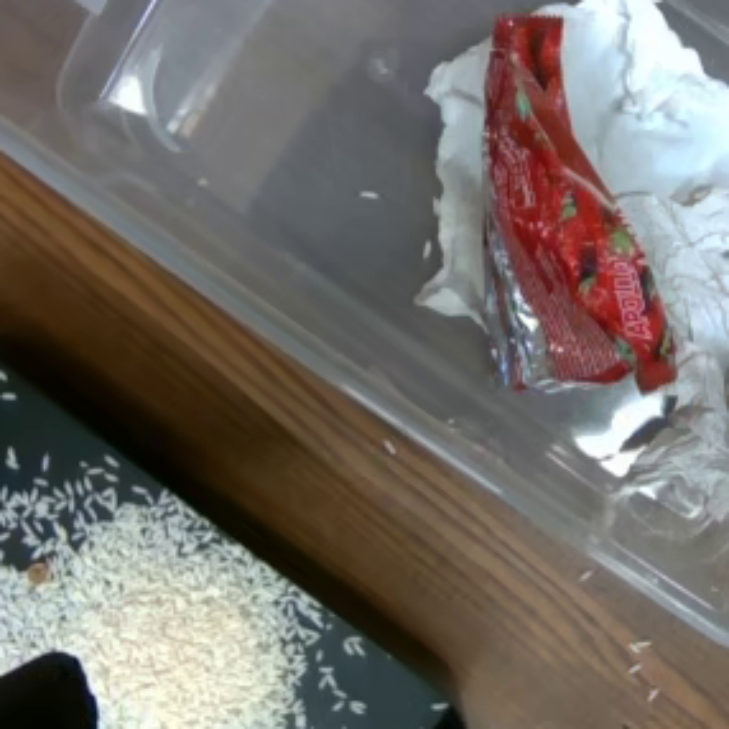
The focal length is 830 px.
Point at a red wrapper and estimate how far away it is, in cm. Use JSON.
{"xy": [577, 307], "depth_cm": 28.0}
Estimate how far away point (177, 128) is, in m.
0.325
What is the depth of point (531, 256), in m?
0.271
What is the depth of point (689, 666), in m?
0.346
